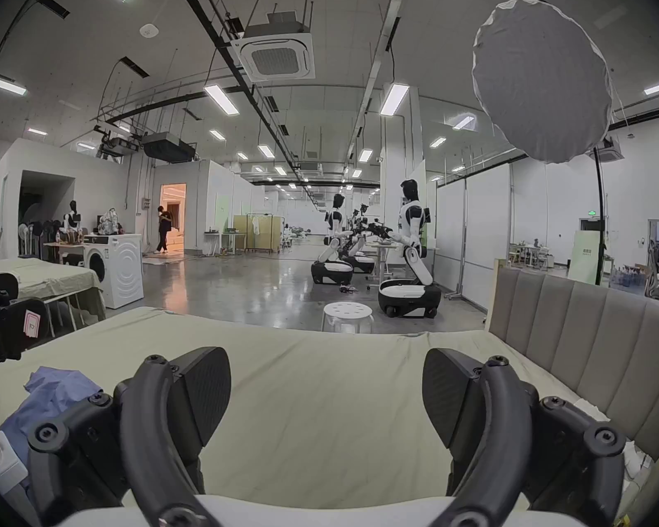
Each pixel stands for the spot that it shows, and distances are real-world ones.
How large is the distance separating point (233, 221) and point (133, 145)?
4488 mm

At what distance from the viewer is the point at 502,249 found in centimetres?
218.0

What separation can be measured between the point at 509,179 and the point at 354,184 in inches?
257.69

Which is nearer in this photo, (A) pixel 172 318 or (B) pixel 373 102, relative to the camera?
(A) pixel 172 318

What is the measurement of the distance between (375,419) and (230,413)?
0.381 meters

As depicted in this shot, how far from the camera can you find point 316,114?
6.753m

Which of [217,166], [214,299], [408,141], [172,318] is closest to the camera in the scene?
[172,318]

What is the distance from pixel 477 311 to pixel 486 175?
175.2 cm

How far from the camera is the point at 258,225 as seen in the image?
7615mm

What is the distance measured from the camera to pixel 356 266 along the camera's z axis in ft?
15.925

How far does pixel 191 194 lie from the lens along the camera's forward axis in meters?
6.370

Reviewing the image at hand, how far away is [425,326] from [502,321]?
1.406m

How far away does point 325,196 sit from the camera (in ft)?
26.674

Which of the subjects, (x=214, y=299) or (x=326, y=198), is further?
(x=326, y=198)

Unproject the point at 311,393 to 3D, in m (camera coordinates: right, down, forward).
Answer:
(-0.052, 0.392, 0.638)

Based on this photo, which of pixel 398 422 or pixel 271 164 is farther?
pixel 271 164

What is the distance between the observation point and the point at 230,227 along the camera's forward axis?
25.711 feet

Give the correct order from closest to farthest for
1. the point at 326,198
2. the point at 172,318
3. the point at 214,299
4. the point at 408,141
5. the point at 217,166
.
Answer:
1. the point at 172,318
2. the point at 214,299
3. the point at 408,141
4. the point at 217,166
5. the point at 326,198

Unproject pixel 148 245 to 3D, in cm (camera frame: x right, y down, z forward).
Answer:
(-616.6, -52.6, 639.2)

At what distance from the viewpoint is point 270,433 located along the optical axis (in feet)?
1.504

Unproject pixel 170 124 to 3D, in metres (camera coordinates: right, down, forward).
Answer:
(-5.301, -4.511, 5.636)

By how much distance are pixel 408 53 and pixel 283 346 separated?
605.5 centimetres

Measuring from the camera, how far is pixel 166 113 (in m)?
5.557
